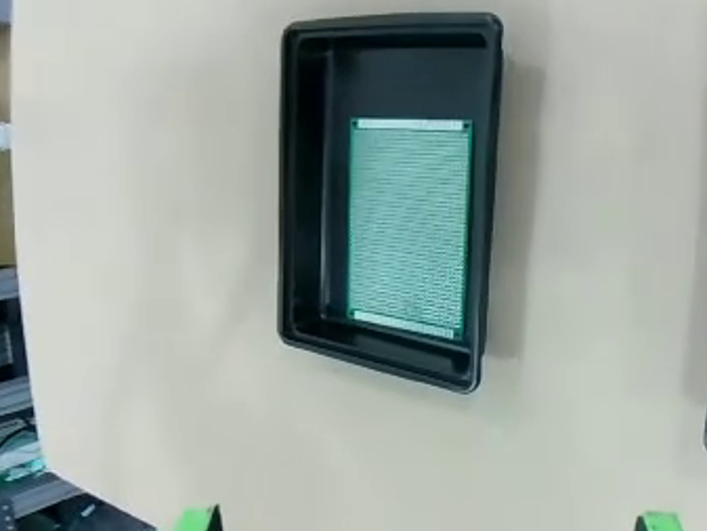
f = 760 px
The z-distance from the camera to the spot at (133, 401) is twenty-four inches.
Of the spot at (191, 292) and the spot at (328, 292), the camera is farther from the spot at (191, 292).
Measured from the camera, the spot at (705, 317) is thirteen inches away.
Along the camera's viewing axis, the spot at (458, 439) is seventeen inches out.
